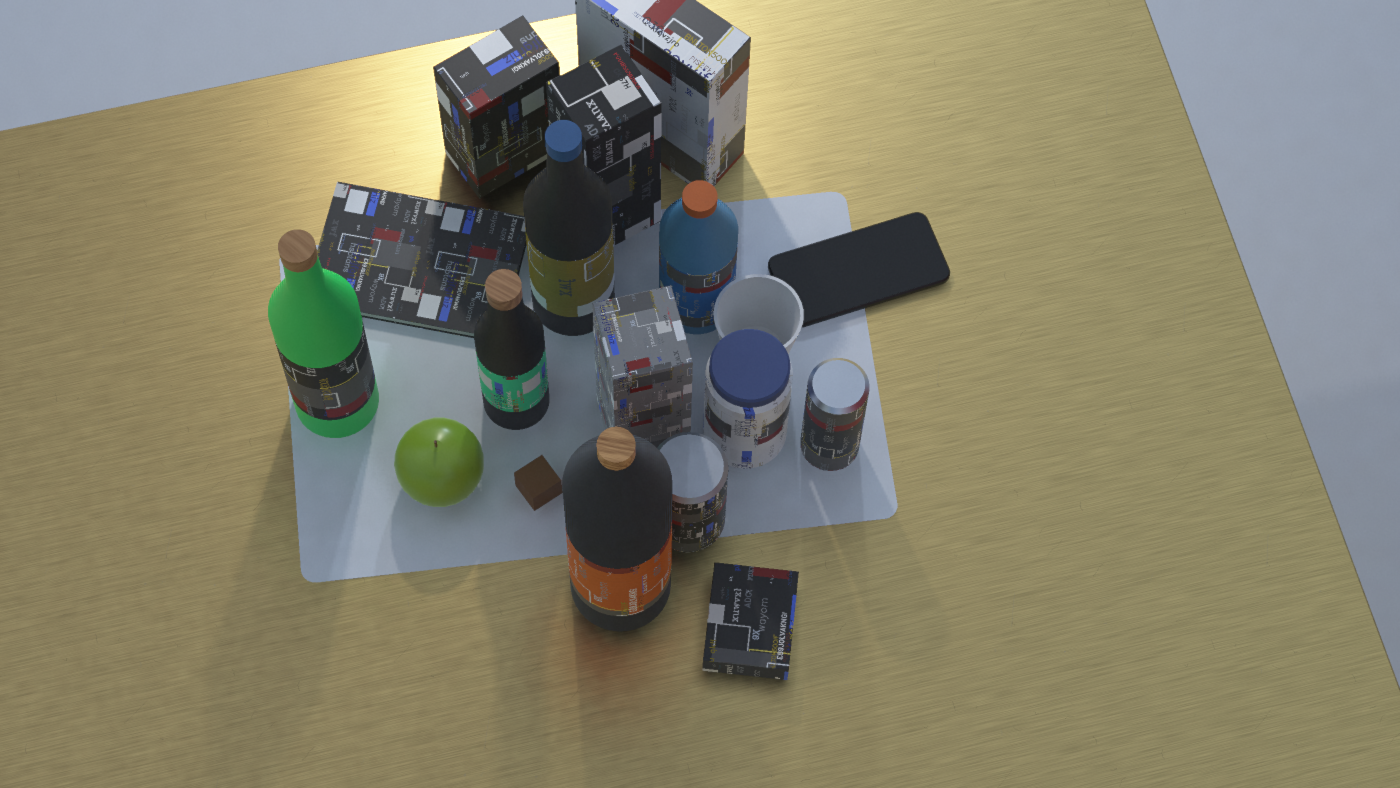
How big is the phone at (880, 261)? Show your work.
Physical size ≈ 14.2 cm
Opposite edges: (794, 289), (938, 244)
Apparent size = √((938 − 794)² + (289 − 244)²) = 151 px
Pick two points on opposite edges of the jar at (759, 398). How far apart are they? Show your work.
Physical size ≈ 7.2 cm
Opposite edges: (704, 397), (789, 400)
Apparent size = √((789 − 704)² + (400 − 397)²) = 85 px
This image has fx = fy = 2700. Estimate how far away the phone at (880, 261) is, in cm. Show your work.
Distance from the camera = focal length × physical size / apparent size = 2700 × 14.2 / 151 = 253.9 cm
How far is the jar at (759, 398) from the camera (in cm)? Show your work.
Distance from the camera = focal length × physical size / apparent size = 2700 × 7.2 / 85 = 228.7 cm
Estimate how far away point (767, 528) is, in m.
2.39
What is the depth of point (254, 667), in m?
2.33
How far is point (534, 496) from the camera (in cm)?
236.7
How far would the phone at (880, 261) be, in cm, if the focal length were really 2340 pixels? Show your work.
Distance from the camera = focal length × physical size / apparent size = 2340 × 14.2 / 151 = 220.1 cm
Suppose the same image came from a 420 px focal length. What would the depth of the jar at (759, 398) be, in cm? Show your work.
Distance from the camera = focal length × physical size / apparent size = 420 × 7.2 / 85 = 35.6 cm
